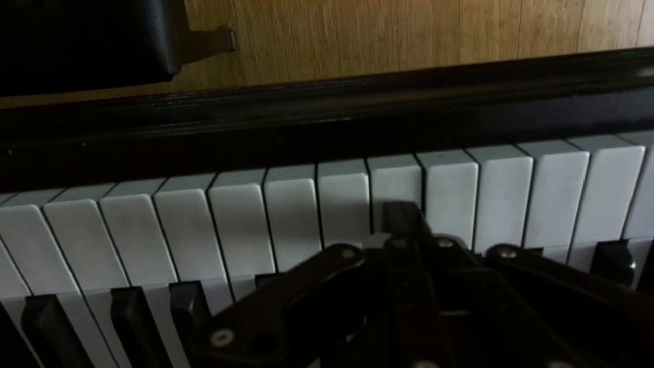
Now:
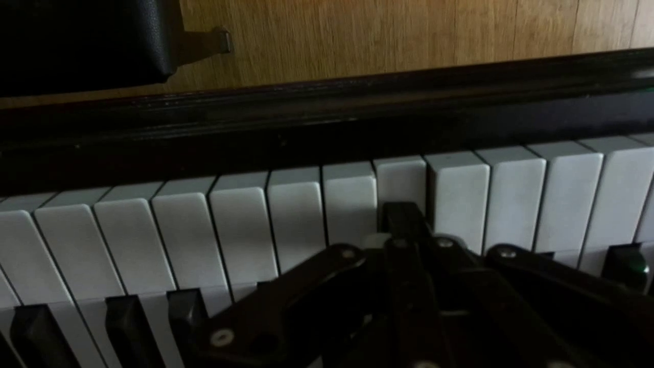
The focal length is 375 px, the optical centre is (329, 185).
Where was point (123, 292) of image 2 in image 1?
[128, 284]
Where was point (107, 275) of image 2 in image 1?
[112, 268]
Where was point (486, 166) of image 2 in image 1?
[475, 164]
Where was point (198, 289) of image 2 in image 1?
[199, 281]
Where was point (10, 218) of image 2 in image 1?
[21, 212]
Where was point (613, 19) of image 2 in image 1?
[620, 15]
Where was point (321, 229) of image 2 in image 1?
[315, 224]
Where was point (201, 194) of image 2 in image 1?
[201, 190]
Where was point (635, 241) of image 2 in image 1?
[623, 237]
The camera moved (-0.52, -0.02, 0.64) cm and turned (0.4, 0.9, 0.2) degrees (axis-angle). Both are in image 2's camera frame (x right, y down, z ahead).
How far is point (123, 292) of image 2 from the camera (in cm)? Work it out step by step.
Same point in image 1: (128, 284)
Lens distortion: small
Corrected for the turn = (128, 284) rotated by (-0.4, -0.9, -0.2) degrees = (120, 288)
Disparity in y = 288 − 292 = -4 px, too small to triangulate
Depth ≈ 17.0 cm
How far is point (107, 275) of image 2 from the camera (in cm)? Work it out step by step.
Same point in image 1: (112, 268)
Lens distortion: small
Corrected for the turn = (112, 268) rotated by (-0.4, -0.9, -0.2) degrees = (104, 272)
Disparity in x = 104 − 107 = -3 px, too small to triangulate
Depth ≈ 16.6 cm
